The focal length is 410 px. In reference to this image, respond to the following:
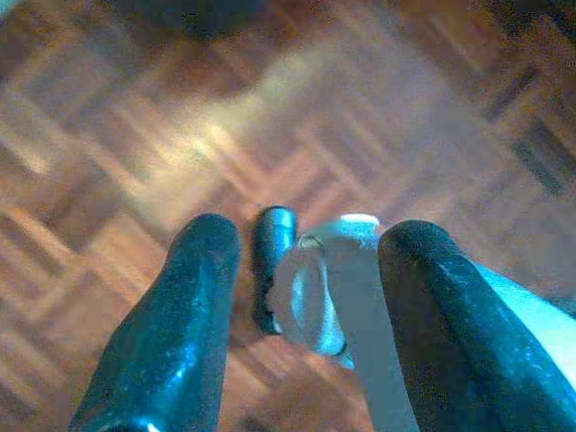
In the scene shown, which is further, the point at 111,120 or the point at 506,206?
the point at 506,206

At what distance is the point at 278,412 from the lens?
25.77 inches

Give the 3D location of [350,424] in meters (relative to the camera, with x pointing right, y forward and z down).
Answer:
(0.104, 0.676, 0.352)

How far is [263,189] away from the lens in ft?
2.121

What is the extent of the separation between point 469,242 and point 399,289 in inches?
26.54

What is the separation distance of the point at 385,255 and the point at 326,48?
2.034 ft

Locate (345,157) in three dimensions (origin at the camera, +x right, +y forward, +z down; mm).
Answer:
(92, 663, -97)

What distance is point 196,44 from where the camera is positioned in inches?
24.43

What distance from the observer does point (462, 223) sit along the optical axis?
696mm

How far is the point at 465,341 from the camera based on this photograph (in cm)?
6.1

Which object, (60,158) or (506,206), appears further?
(506,206)

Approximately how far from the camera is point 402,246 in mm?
89

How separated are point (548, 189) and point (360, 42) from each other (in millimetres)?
423

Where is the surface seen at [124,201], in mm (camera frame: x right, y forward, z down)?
(-257, 622, -24)

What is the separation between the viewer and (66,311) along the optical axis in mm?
613

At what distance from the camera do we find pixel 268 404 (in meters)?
0.651

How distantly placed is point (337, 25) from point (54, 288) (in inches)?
24.09

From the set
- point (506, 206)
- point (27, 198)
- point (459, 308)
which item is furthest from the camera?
point (506, 206)

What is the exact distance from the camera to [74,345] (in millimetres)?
616

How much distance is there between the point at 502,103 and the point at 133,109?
616 millimetres

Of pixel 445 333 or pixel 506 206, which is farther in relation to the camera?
pixel 506 206

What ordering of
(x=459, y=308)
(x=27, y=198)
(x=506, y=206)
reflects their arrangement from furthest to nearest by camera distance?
(x=506, y=206), (x=27, y=198), (x=459, y=308)

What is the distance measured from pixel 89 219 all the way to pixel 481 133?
660 mm
